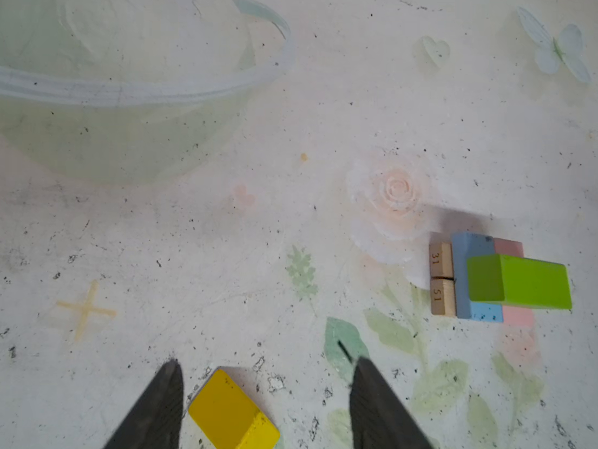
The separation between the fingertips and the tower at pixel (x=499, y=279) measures 21cm.
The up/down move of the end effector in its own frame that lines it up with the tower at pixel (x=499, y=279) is 8cm down.
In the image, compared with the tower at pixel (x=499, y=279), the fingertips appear lower.
